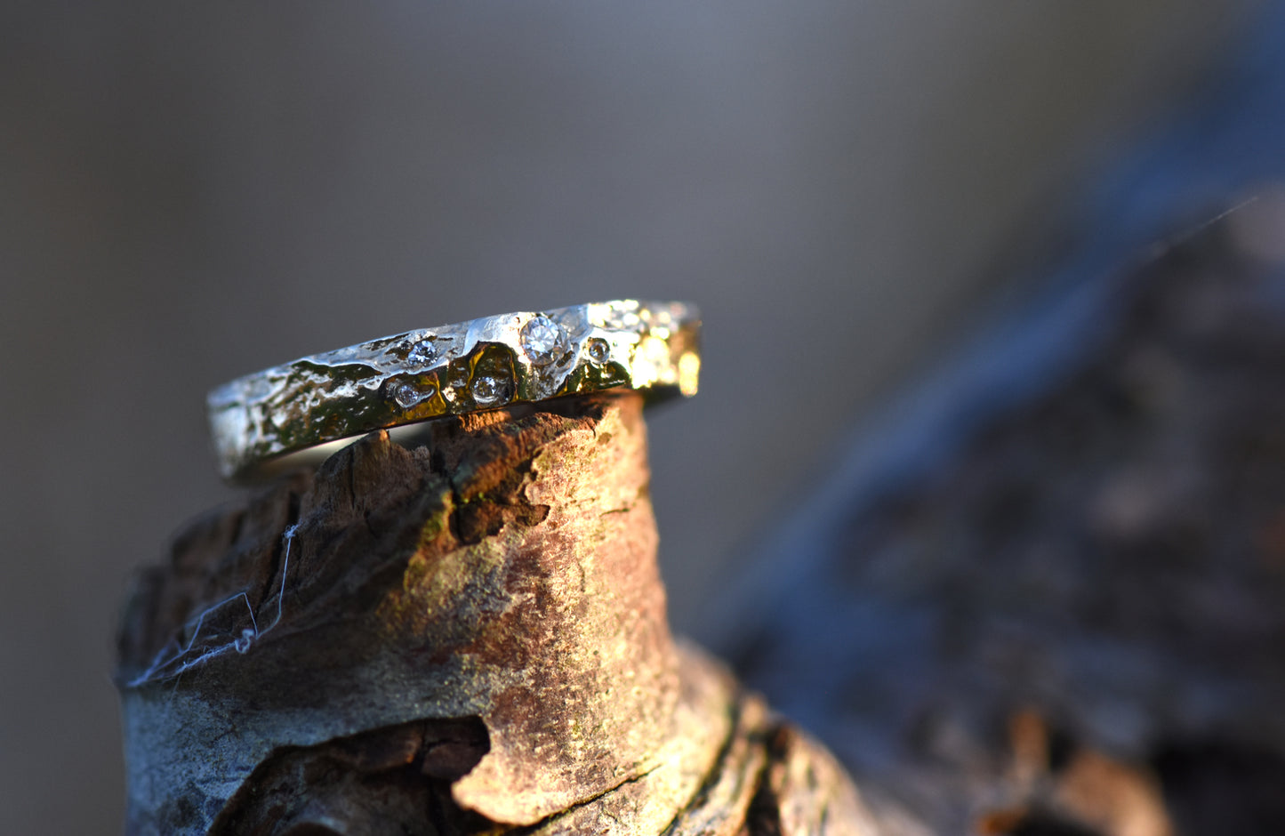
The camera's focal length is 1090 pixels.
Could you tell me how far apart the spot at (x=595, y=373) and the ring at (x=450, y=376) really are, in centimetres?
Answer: 0.6 centimetres
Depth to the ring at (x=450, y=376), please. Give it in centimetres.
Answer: 4.3 centimetres
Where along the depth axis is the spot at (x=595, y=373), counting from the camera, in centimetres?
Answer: 4.4 centimetres
